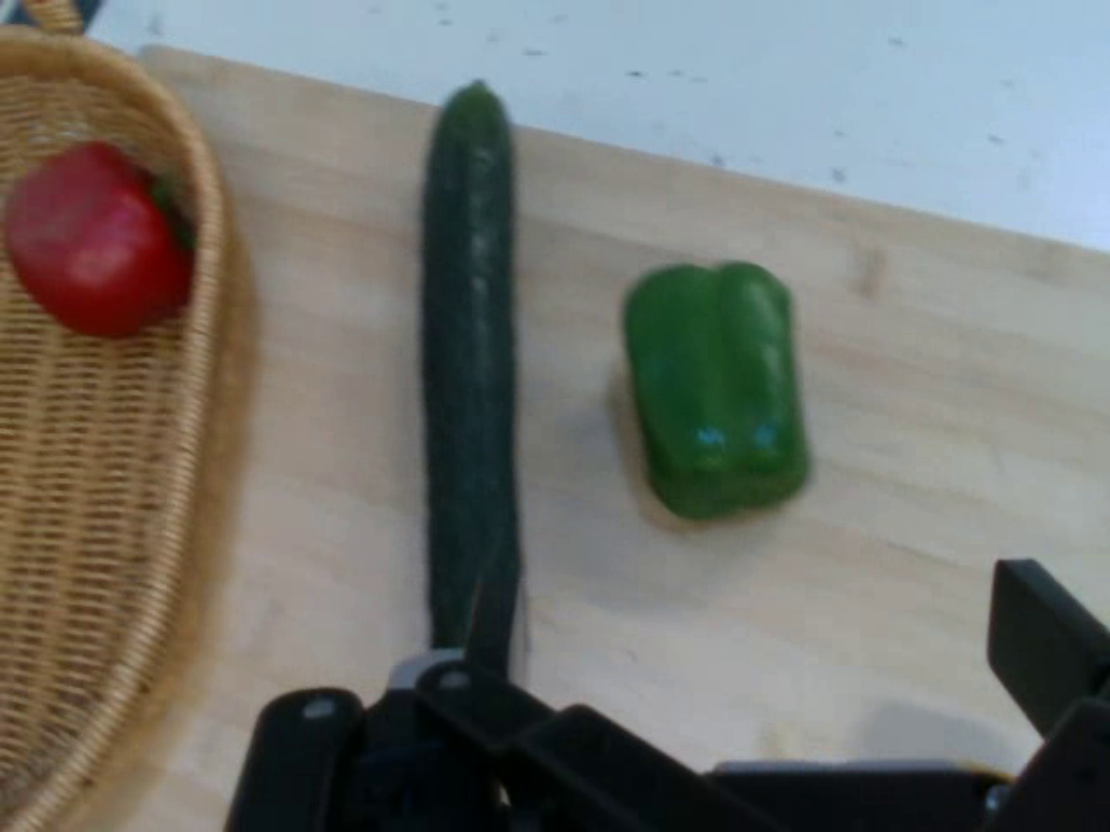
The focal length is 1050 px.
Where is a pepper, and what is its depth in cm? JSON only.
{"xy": [717, 387], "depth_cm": 35.4}
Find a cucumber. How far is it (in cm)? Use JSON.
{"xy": [470, 366], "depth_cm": 40.0}
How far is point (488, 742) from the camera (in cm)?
11.5
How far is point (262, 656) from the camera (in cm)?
40.4
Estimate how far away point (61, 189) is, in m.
0.416
